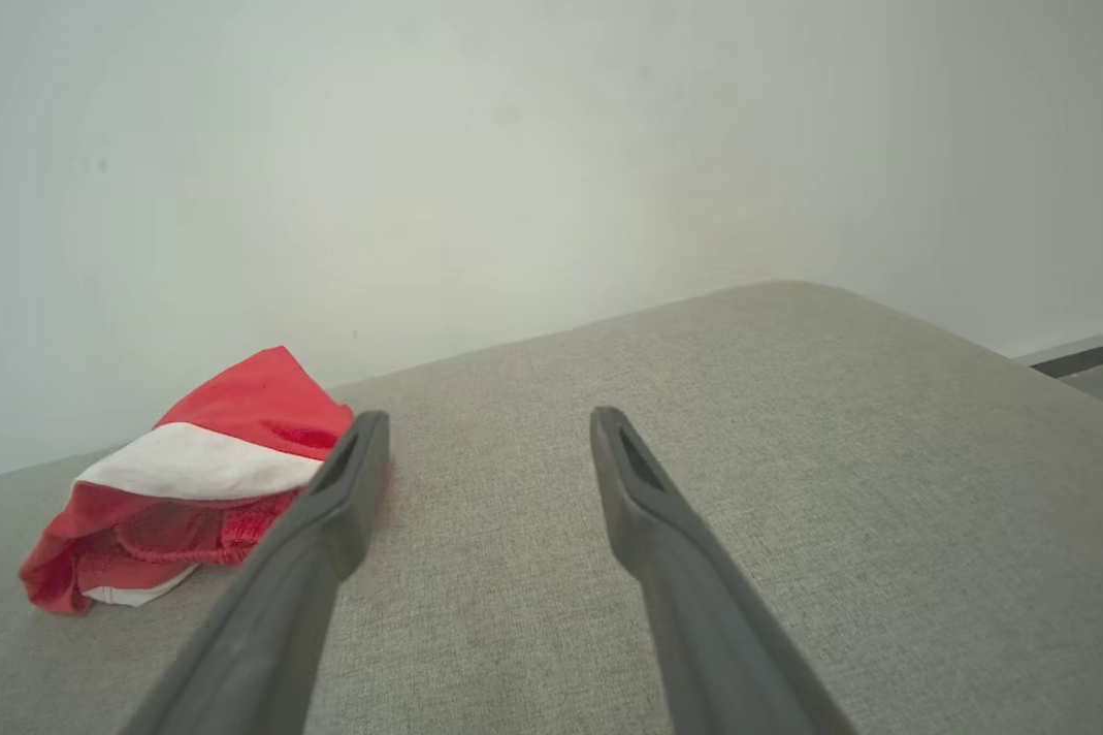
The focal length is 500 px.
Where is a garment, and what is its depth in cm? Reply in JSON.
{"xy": [137, 509], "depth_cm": 23.0}
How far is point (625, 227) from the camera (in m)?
0.596
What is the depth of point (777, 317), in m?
0.405
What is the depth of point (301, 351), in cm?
62.3
